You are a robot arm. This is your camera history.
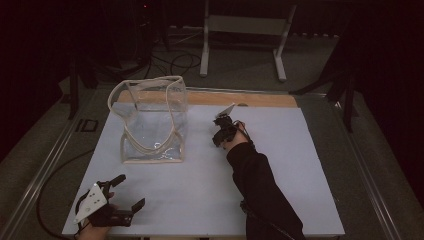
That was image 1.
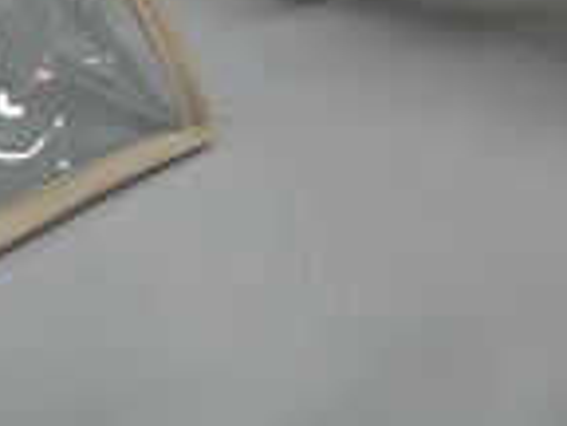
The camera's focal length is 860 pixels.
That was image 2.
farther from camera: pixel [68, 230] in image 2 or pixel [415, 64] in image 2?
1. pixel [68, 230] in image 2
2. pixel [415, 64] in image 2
2
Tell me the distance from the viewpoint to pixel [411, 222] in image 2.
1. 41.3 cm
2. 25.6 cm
2
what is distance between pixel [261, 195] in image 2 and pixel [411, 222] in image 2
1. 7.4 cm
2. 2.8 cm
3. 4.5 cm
3
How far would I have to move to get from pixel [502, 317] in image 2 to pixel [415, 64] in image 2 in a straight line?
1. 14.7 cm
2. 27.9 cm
1
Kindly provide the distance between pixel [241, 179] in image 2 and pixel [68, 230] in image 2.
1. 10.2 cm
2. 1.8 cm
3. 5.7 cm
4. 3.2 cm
3
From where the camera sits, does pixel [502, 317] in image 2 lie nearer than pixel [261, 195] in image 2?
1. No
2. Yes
2
